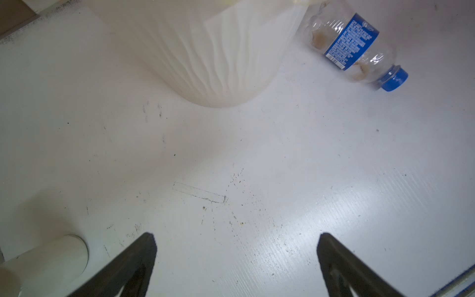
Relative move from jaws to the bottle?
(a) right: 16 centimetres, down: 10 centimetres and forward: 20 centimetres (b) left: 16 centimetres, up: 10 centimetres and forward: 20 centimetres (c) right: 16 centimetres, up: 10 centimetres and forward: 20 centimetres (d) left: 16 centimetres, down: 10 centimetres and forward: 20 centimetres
c
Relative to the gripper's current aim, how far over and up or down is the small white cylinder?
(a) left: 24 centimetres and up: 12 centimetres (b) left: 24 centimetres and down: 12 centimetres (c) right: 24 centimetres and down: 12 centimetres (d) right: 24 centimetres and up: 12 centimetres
b
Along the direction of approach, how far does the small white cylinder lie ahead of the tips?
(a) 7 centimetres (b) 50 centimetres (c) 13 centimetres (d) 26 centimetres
a
